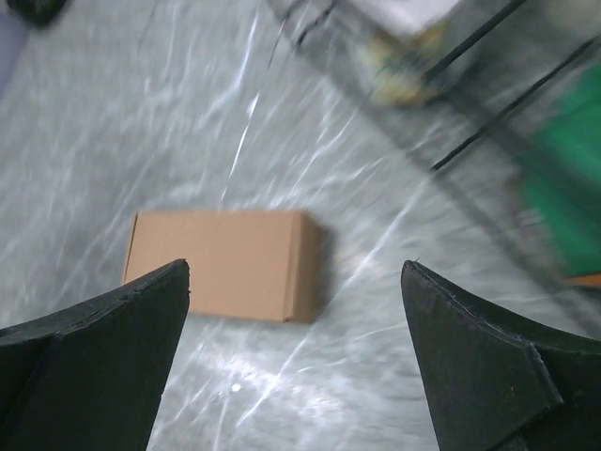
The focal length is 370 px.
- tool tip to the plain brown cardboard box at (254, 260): 16 cm
